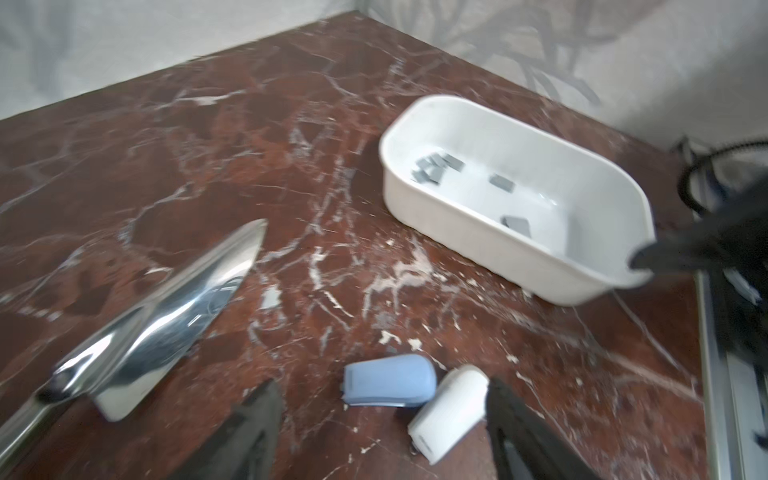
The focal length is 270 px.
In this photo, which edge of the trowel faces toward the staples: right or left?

right

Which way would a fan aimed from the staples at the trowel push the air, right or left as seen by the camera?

left

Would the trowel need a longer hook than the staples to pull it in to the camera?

no

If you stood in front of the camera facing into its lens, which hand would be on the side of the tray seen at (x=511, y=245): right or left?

left

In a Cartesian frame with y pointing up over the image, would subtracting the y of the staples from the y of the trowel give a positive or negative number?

negative

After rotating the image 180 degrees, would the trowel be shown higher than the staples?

yes

